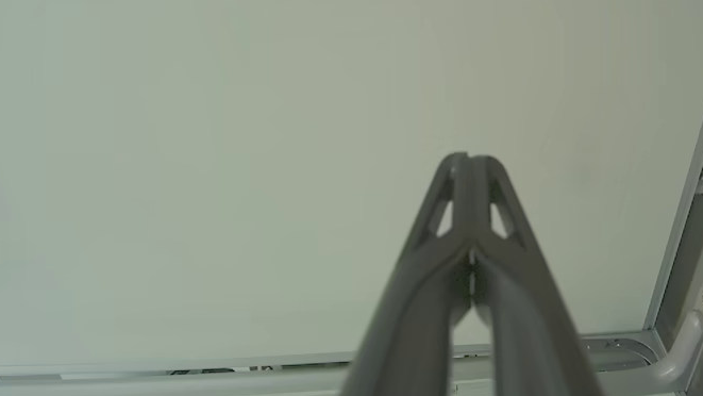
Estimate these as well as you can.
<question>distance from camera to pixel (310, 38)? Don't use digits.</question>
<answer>sixty-three centimetres</answer>
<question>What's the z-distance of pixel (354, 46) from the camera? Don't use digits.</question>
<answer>sixty-three centimetres</answer>
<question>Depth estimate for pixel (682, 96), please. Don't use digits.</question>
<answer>sixty-two centimetres</answer>
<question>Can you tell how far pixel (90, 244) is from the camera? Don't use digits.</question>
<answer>eighty-four centimetres</answer>
